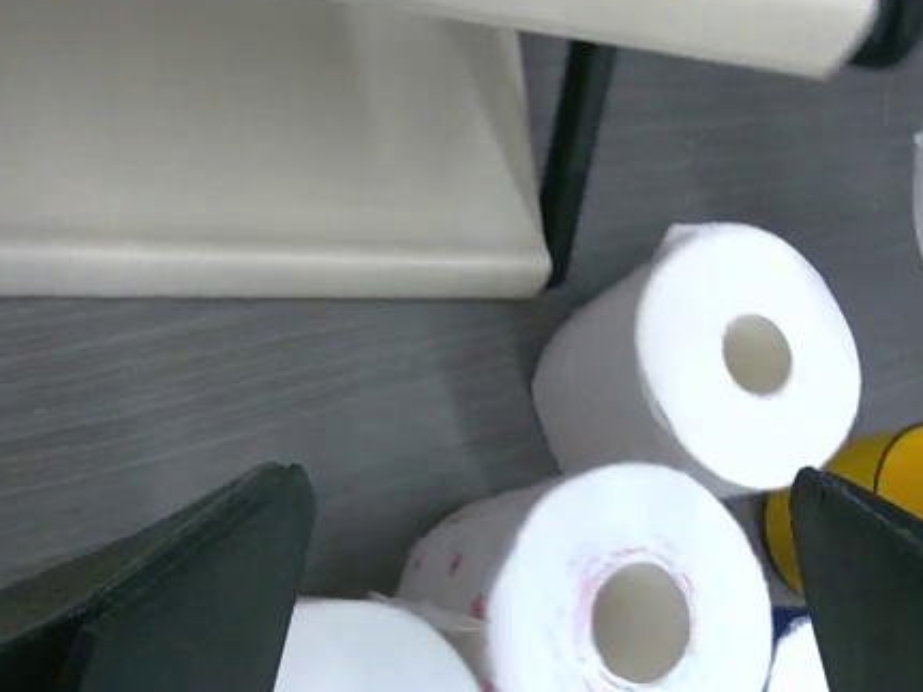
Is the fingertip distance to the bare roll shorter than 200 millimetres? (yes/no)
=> yes
